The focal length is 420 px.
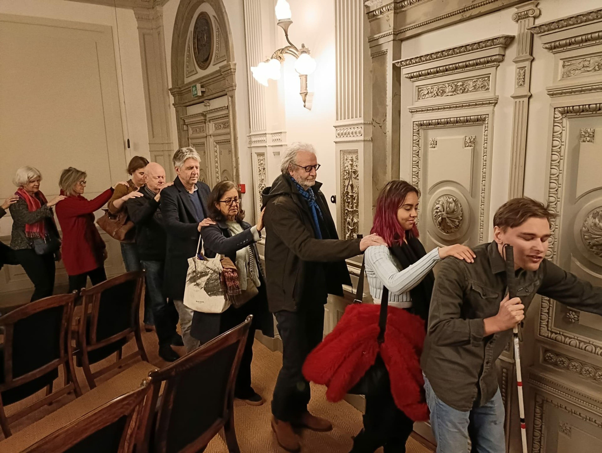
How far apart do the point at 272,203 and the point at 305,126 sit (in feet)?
4.04

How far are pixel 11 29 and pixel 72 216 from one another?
8.87 ft

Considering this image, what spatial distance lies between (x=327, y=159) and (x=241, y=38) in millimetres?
1533

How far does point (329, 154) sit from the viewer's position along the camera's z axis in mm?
2883

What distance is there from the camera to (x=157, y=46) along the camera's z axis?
531 cm

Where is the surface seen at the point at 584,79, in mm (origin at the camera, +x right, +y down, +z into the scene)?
(1084, -562, 1594)

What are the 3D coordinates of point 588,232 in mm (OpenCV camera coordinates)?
(1152, 23, 1668)

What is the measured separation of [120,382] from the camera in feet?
9.02

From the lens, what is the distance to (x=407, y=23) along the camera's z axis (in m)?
2.20

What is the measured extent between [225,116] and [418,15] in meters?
2.36

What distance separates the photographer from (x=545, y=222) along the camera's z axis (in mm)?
1388

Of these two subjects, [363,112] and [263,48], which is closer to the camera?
[363,112]

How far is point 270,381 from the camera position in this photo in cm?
306

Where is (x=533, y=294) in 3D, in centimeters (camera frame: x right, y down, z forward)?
(85, 25, 153)

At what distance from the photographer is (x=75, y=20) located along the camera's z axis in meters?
4.98

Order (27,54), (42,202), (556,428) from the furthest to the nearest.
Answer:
(27,54) > (42,202) > (556,428)

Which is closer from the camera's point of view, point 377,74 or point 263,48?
point 377,74

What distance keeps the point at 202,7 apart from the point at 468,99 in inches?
132

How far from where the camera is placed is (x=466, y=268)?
146 centimetres

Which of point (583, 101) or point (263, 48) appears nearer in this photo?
point (583, 101)

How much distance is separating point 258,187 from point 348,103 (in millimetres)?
1329

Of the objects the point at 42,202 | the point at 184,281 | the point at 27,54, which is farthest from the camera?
the point at 27,54

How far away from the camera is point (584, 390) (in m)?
1.76
